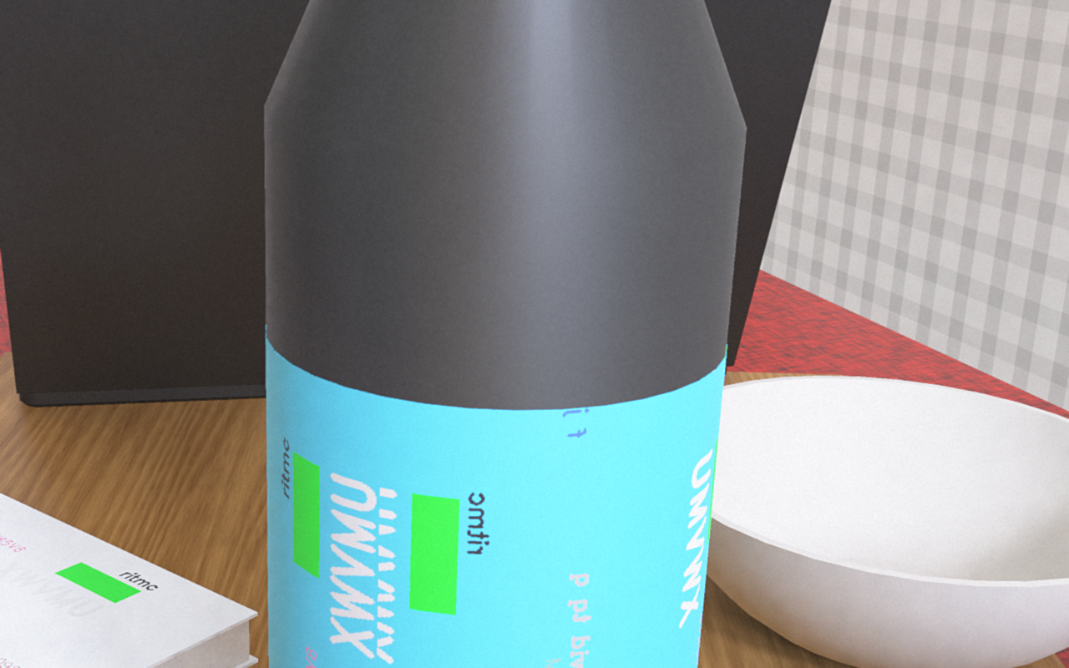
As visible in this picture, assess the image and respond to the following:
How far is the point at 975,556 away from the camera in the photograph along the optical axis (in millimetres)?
493

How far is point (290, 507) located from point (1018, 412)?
0.347 metres

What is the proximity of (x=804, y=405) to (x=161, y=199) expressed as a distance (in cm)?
25.5

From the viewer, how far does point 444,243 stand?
0.199m

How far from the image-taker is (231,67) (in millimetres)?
530

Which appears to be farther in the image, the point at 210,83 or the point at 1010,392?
the point at 1010,392

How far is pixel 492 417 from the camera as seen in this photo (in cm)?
20.6

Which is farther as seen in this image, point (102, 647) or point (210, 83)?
point (210, 83)

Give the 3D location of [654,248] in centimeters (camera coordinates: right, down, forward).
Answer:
(1.7, -1.2, 20.6)

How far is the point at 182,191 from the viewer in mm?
557

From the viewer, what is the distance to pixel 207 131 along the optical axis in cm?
54.3

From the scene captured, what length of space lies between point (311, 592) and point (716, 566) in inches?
8.38

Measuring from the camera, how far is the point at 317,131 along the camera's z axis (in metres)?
0.204

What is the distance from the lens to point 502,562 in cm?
21.3

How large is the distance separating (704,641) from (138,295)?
274 mm

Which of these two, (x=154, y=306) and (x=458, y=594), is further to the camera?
(x=154, y=306)

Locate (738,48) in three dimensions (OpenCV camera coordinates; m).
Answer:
(0.080, -0.112, 0.571)
